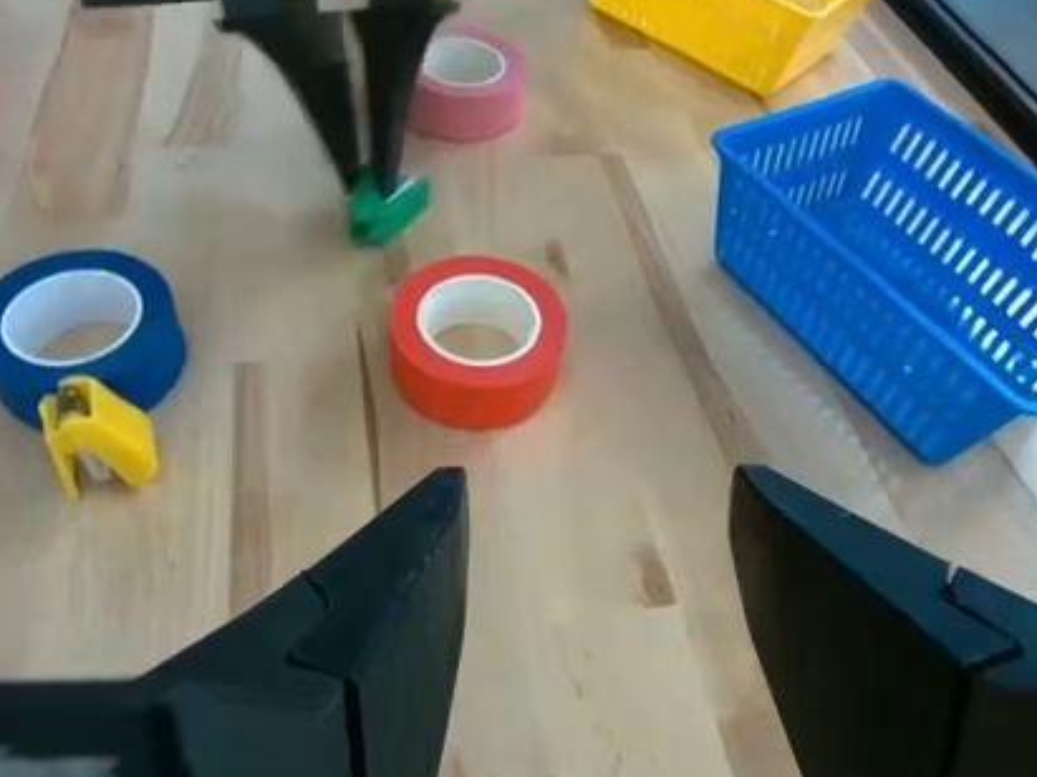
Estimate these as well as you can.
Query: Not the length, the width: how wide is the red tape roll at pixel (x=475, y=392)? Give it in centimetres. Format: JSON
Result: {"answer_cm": 5.7}
